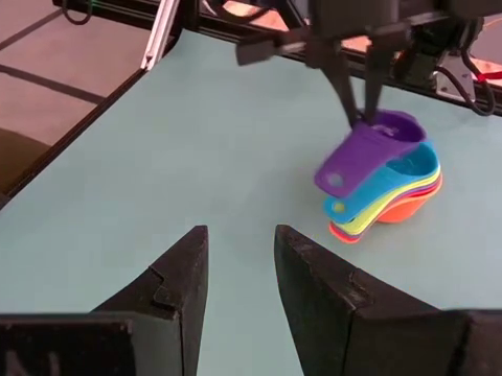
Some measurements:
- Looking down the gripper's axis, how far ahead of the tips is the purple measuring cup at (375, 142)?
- Around 0.175 m forward.
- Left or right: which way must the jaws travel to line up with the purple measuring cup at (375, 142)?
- Right, no doubt.
